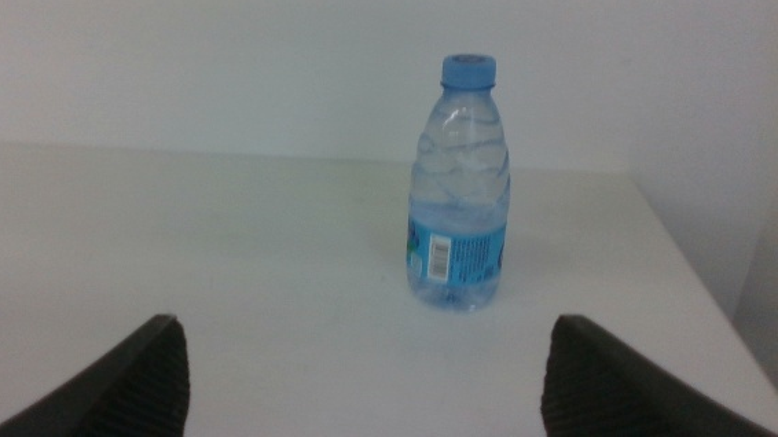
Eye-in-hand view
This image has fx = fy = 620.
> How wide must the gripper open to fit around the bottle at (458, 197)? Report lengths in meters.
0.062 meters
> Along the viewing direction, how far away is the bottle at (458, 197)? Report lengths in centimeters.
38.4 centimeters
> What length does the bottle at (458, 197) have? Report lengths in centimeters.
16.4 centimeters
